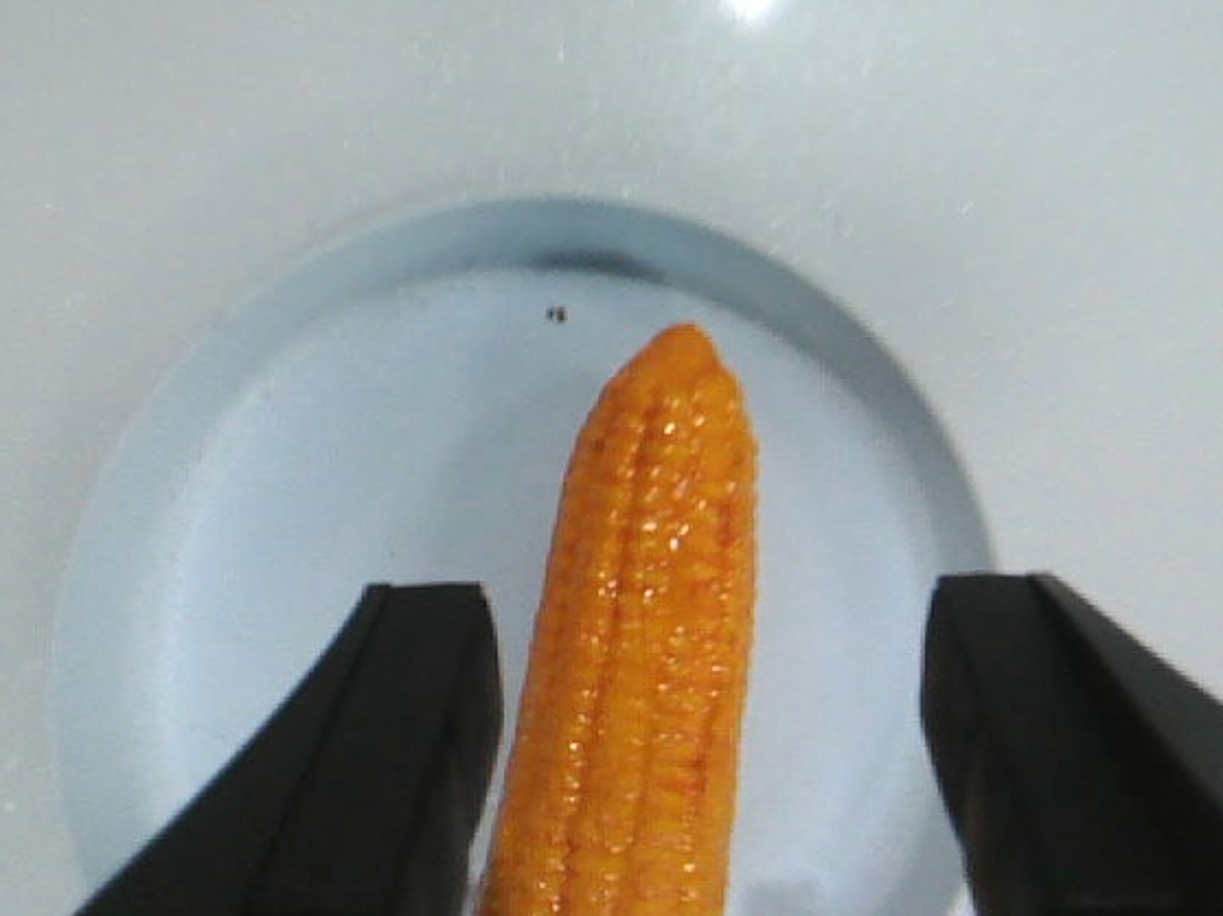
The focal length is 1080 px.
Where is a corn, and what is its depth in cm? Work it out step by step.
Location: (614, 827)
Edges: (537, 616), (750, 642)
Size in the image = √((750 - 537)² + (642 - 616)²) = 215 px
Physical size ≈ 3.9 cm
Depth = focal length · physical size / size in the image = 1080 · 3.9 / 215 = 19.6 cm
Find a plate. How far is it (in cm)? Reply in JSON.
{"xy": [371, 426], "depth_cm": 22.9}
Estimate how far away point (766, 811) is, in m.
0.226
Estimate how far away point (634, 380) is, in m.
0.203
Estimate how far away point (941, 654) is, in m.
0.108
